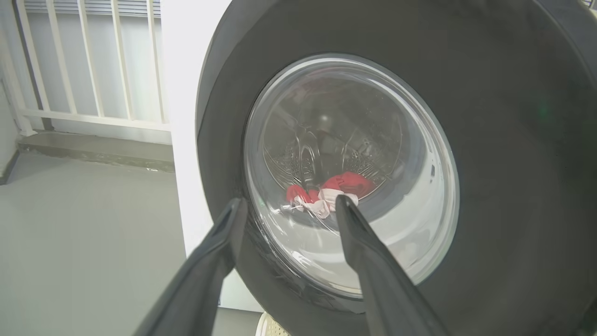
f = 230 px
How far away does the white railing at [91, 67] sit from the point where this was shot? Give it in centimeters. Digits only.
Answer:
112.5
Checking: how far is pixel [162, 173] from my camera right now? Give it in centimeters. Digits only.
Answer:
127.9
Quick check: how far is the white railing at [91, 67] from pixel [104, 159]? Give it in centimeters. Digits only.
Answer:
49.4
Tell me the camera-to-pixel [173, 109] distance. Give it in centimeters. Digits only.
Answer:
39.3
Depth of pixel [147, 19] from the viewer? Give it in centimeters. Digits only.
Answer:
105.5
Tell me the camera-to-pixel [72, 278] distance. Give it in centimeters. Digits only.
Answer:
64.7
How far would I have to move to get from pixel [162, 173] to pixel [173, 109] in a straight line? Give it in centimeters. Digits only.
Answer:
105.2
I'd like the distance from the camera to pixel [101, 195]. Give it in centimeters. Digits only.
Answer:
103.9
